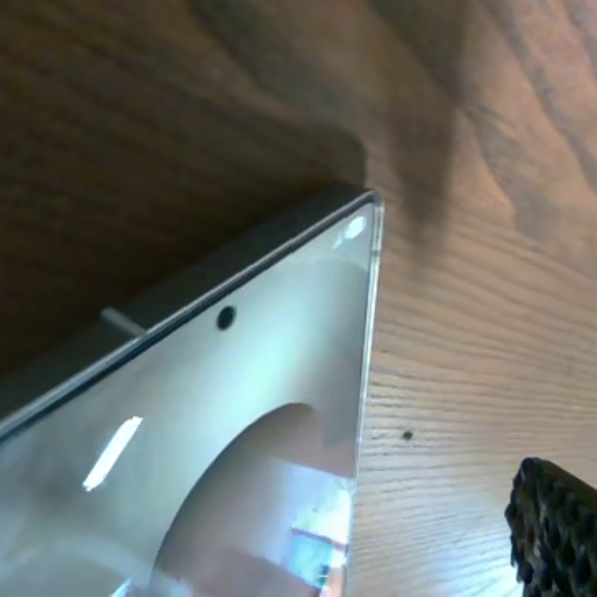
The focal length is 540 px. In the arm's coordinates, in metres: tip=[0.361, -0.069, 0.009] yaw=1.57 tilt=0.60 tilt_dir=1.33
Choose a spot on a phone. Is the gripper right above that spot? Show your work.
Phone: pixel (178, 448)
Where the gripper would land: (263, 454)
Offset right in the image ~ -0.017 m
Offset up in the image ~ 0.017 m
Image right, in the arm's axes = (cos(yaw), sin(yaw)) = (cos(1.57), sin(1.57)) = (0.001, 1.000)
Image up, in the arm's axes = (-sin(yaw), cos(yaw)) = (-1.000, 0.001)
Move = offset right * image right + offset up * image up = -0.017 * (0.001, 1.000) + 0.017 * (-1.000, 0.001) = (-0.017, -0.017) m
Target = tip + move = (0.361, -0.069) + (-0.017, -0.017) = (0.344, -0.086) m
Length of the move = sqrt((-0.017)**2 + (-0.017)**2) = 0.024 m
Lined up (within 0.02 m)? 0.024 >= 0.02, so no
